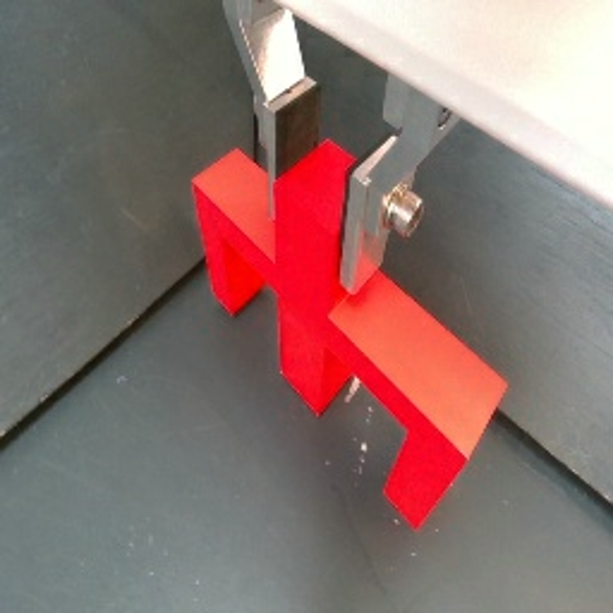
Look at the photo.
Query: Between point (460, 278) and point (353, 125), what's the distance?
[1] 1.9 inches
[2] 0.9 inches
[3] 4.0 inches
[4] 8.2 inches
Result: [3]
Query: Let me know the depth of point (190, 377).
[1] 4.4 inches
[2] 8.6 inches
Result: [2]
Query: how much farther is point (353, 125) compared to point (470, 568)
[1] 1.3 inches
[2] 2.9 inches
[3] 6.4 inches
[4] 0.6 inches
Result: [2]
Query: Can you tell me which is farther away, point (204, 314) or point (460, 278)?
[1] point (204, 314)
[2] point (460, 278)
Result: [1]
Query: How far away from the viewer does point (587, 489) sit?
[1] 1.8 inches
[2] 3.6 inches
[3] 7.2 inches
[4] 0.9 inches
Result: [3]
Query: How far into the scene is point (324, 77), counting from the camera?
[1] 20.2 inches
[2] 2.5 inches
[3] 10.0 inches
[4] 5.0 inches
Result: [3]
Query: Can you measure point (587, 489) to point (324, 77)?
[1] 9.2 inches
[2] 42.6 inches
[3] 19.8 inches
[4] 4.3 inches
Result: [1]
